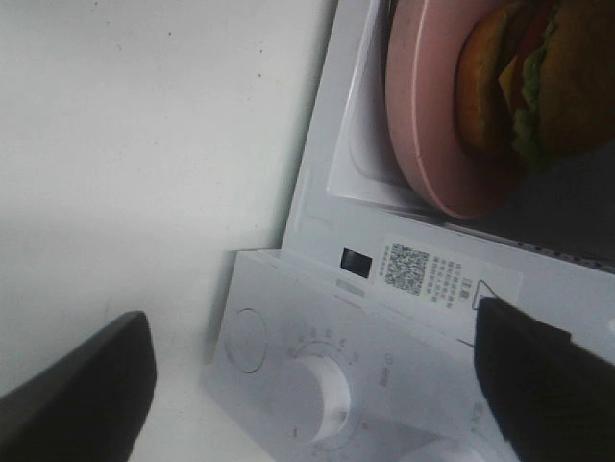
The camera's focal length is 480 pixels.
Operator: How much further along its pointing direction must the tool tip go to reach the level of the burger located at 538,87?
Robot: 19.3 centimetres
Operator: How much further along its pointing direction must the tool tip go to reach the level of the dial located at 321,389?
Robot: 7.0 centimetres
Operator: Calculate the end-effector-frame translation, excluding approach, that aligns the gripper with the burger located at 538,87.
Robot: right 14.1 centimetres, up 3.9 centimetres
